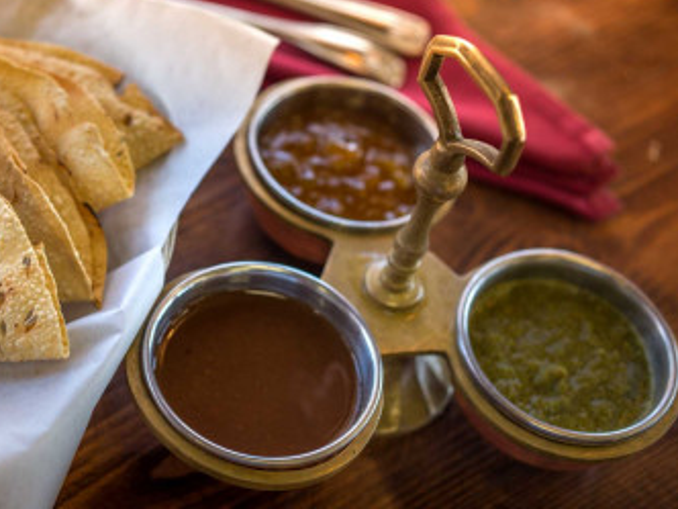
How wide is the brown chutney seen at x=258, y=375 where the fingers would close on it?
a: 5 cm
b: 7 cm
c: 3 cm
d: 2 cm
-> b
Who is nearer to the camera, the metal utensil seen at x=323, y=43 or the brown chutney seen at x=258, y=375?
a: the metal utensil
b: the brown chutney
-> b
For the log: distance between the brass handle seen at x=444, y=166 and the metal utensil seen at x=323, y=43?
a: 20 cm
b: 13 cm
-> a
